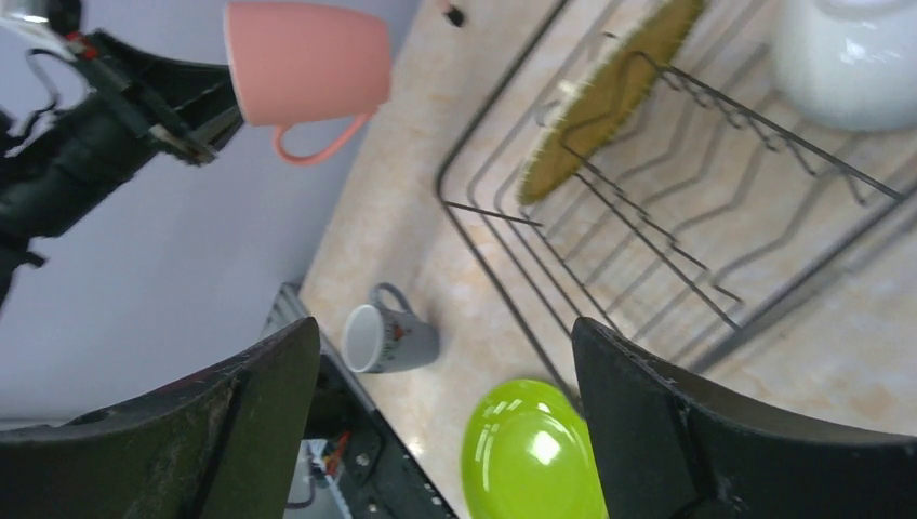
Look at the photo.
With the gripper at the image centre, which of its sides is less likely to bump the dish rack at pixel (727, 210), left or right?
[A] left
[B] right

A

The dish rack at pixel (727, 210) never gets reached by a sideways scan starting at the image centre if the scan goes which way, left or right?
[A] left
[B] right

A

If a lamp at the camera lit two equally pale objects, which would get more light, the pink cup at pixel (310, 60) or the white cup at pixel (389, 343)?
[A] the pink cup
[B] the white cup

A

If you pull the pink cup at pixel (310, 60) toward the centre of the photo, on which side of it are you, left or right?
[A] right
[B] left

A

